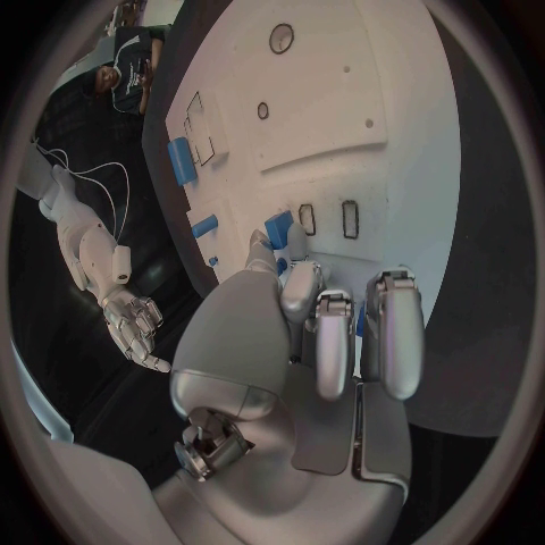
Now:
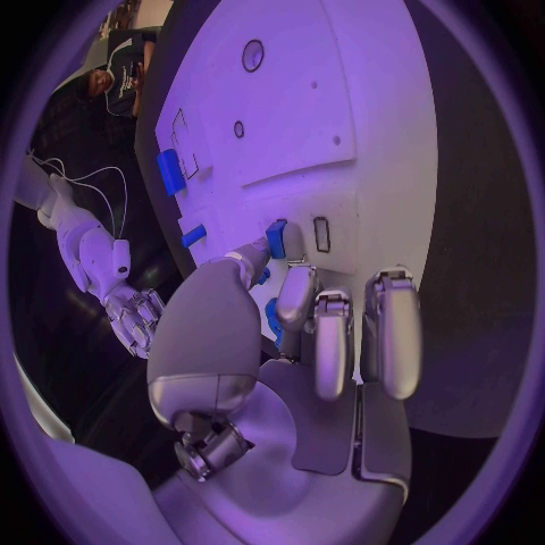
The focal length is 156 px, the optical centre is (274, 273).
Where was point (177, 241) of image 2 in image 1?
[184, 236]
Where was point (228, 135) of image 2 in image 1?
[251, 117]
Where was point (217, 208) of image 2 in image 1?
[231, 197]
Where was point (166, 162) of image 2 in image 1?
[177, 151]
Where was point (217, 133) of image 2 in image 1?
[236, 117]
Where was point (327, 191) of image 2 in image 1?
[357, 174]
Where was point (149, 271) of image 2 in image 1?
[152, 270]
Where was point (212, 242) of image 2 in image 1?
[224, 233]
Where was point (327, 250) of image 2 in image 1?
[355, 236]
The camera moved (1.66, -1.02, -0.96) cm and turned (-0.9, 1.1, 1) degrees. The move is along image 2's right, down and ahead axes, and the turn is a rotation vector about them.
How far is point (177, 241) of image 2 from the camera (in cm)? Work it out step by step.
In image 1: (184, 236)
Lens distortion: too large to triangulate
Depth ~ 41.1 cm
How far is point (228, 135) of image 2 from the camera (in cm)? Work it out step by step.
In image 1: (251, 117)
Lens distortion: too large to triangulate
Depth ~ 11.7 cm
